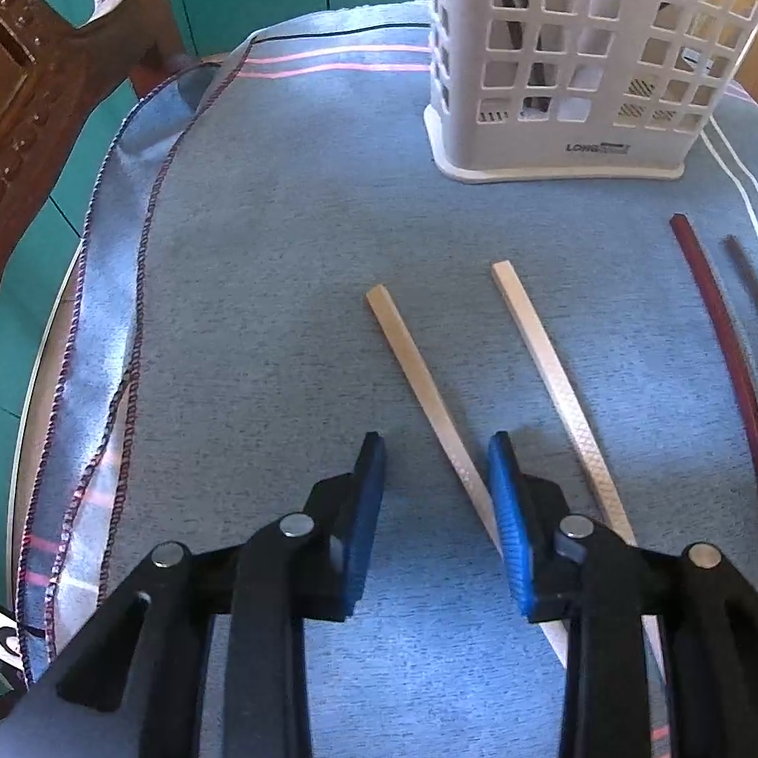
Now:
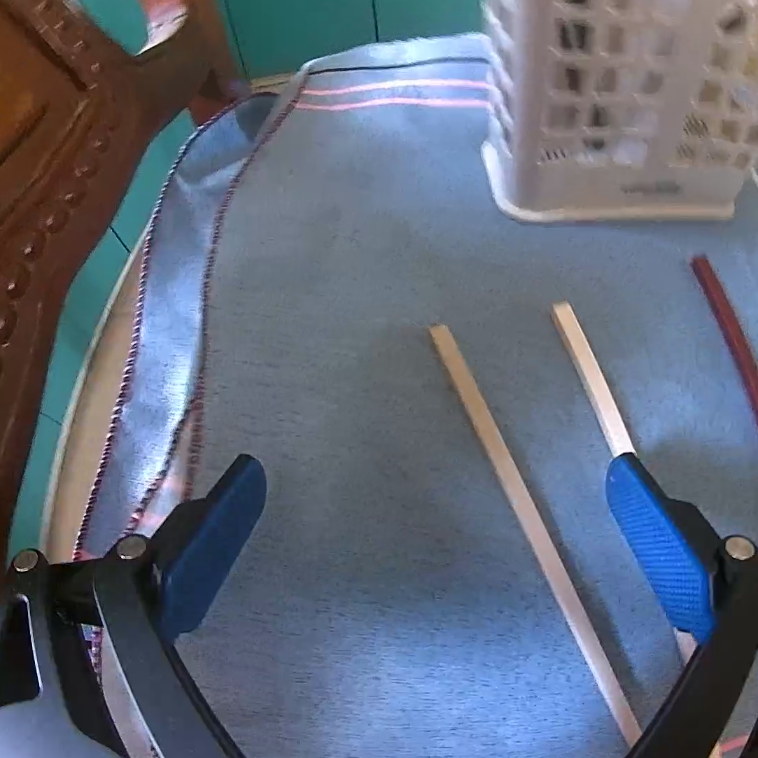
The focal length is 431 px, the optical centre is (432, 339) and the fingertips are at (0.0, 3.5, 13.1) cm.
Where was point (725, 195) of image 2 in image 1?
[674, 156]
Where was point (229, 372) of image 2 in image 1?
[166, 342]
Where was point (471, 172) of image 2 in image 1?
[412, 135]
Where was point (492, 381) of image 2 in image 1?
[432, 341]
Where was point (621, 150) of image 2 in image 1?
[564, 108]
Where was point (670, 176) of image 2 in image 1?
[616, 135]
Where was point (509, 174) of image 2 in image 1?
[448, 133]
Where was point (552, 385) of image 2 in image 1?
[494, 344]
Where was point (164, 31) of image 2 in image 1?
[108, 3]
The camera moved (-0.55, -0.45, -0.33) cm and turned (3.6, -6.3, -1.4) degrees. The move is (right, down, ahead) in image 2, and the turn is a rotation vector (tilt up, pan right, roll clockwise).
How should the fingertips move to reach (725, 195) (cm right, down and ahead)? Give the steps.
Same point in image 1: (674, 156)
Lens distortion: too large to triangulate
Depth ≈ 17.2 cm
Right of the camera ≈ 14.8 cm
Down from the camera ≈ -7.3 cm
From the fingertips = (right, down, depth) - fingertips = (14.8, -7.3, 17.2) - (0.0, 3.5, 13.1) = (14.8, -10.8, 4.1) cm
Between the fingers? no
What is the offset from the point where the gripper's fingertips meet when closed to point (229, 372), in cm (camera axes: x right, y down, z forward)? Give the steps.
Same point in image 1: (166, 342)
Lens distortion: too large to triangulate
Depth ≈ 14.0 cm
Right of the camera ≈ -7.2 cm
Down from the camera ≈ 1.2 cm
From the fingertips = (right, down, depth) - fingertips = (-7.2, 1.2, 14.0) - (0.0, 3.5, 13.1) = (-7.2, -2.3, 0.9) cm
Between the fingers? no
